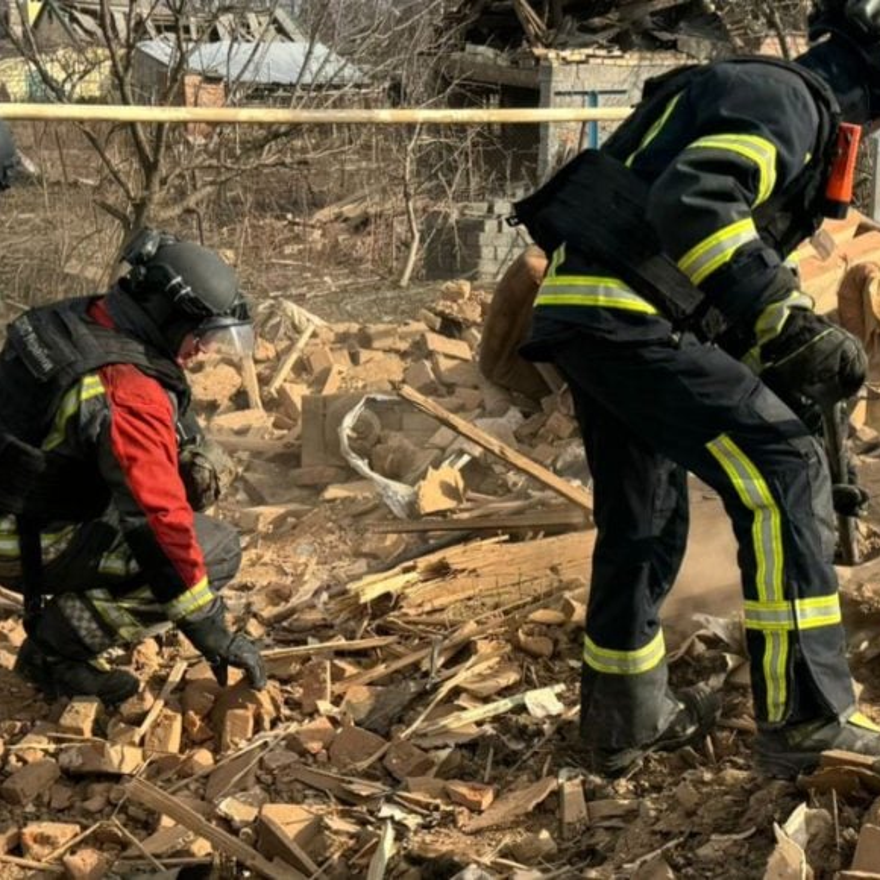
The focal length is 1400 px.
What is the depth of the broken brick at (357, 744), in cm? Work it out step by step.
Edge pixels: (327, 747), (387, 747)
True size ≈ 18.3 cm
Apparent size = 387 − 327 = 60 px
Depth = focal length × true size ÷ apparent size = 1400 × 18.3 ÷ 60 = 427.0 cm
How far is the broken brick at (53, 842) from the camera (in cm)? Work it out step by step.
Edge pixels: (19, 831), (81, 831)
True size ≈ 17.4 cm
Apparent size = 81 − 19 = 62 px
Depth = focal length × true size ÷ apparent size = 1400 × 17.4 ÷ 62 = 392.9 cm
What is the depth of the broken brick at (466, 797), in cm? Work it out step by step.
Edge pixels: (444, 790), (494, 799)
True size ≈ 14.4 cm
Apparent size = √((494 − 444)² + (799 − 790)²) = 51 px
Depth = focal length × true size ÷ apparent size = 1400 × 14.4 ÷ 51 = 395.3 cm
